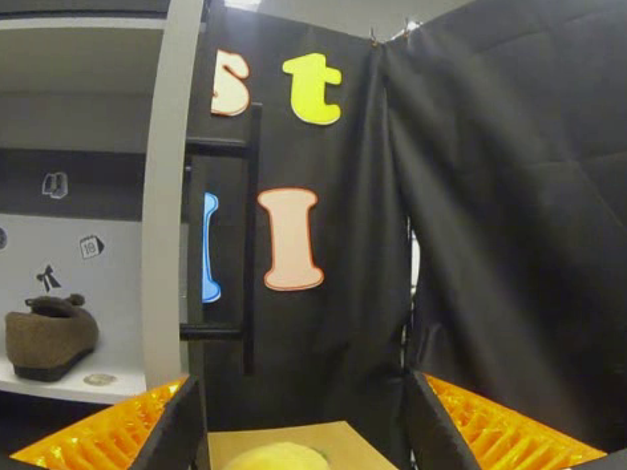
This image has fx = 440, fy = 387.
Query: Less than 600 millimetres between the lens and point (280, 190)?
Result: no
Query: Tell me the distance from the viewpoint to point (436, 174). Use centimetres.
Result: 110.8 centimetres
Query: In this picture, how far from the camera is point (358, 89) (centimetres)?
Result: 128.4 centimetres
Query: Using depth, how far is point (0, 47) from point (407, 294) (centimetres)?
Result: 114.7 centimetres
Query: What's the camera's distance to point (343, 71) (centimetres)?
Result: 126.7 centimetres
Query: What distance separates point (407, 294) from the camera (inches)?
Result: 46.9 inches
